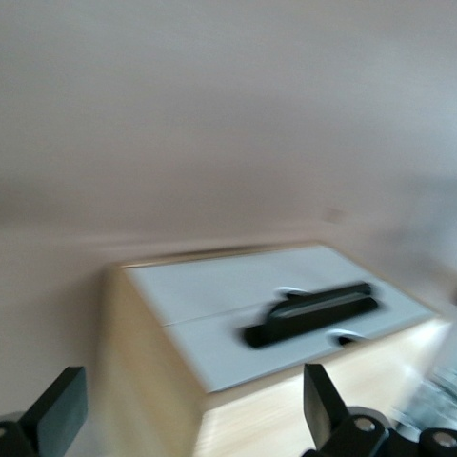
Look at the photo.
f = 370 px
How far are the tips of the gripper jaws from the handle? Around 8.5 in.
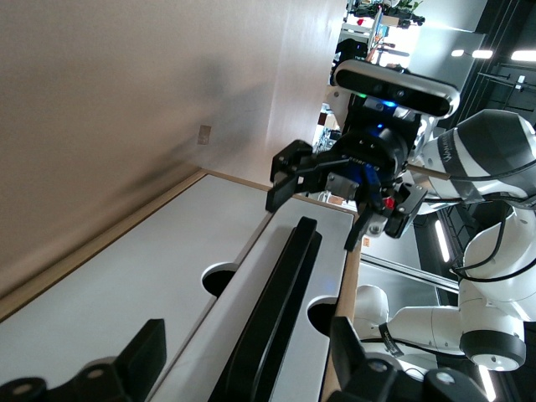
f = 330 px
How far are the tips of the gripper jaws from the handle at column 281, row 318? Around 2.0 in.
